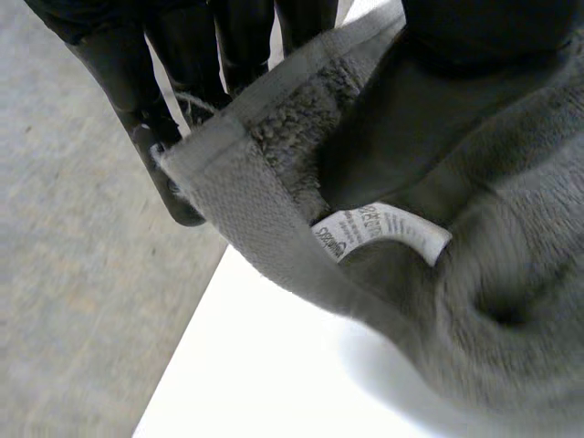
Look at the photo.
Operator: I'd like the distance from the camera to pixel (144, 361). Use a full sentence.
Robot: The camera sees pixel (144, 361) at a depth of 53.3 cm.
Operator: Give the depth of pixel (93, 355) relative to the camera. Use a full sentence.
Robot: Pixel (93, 355) has a depth from the camera of 50.1 cm.
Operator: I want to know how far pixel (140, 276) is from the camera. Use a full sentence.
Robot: In this image, the depth of pixel (140, 276) is roughly 53.1 cm.
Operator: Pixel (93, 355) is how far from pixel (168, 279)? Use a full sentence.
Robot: Pixel (168, 279) and pixel (93, 355) sit about 14.3 cm from each other.
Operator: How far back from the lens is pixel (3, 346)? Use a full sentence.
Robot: The range from the camera to pixel (3, 346) is 45.3 cm.
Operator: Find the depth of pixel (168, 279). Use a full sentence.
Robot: The distance between the lens and pixel (168, 279) is 55.1 cm.
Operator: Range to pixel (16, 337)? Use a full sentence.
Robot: In this image, the depth of pixel (16, 337) is roughly 46.0 cm.
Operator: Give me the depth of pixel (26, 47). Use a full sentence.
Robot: The camera is separated from pixel (26, 47) by 46.9 cm.
